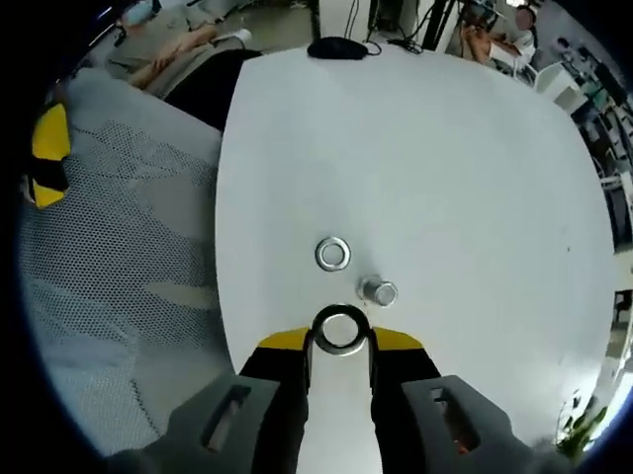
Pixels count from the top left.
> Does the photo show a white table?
Yes.
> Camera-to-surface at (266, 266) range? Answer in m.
Estimated at 0.220 m.
